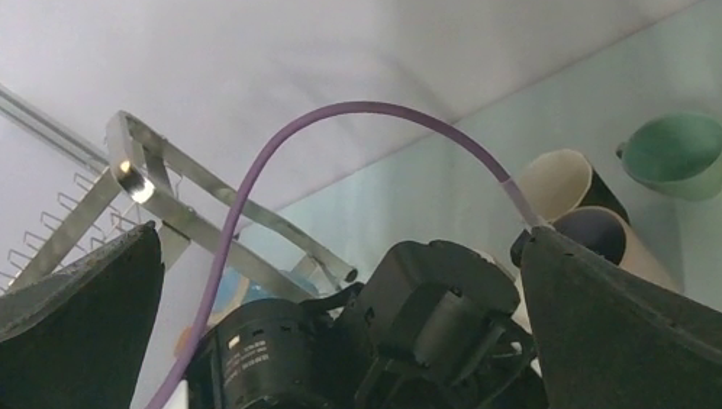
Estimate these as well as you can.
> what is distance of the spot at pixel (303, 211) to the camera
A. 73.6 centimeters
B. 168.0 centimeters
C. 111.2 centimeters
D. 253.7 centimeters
C
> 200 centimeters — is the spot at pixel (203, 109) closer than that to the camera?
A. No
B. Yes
B
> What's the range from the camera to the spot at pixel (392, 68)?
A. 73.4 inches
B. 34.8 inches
B
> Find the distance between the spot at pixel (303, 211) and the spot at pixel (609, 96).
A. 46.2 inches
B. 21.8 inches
B
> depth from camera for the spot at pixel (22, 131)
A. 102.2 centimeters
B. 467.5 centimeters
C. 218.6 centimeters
A
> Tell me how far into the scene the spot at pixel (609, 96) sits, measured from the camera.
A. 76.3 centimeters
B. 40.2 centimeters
A
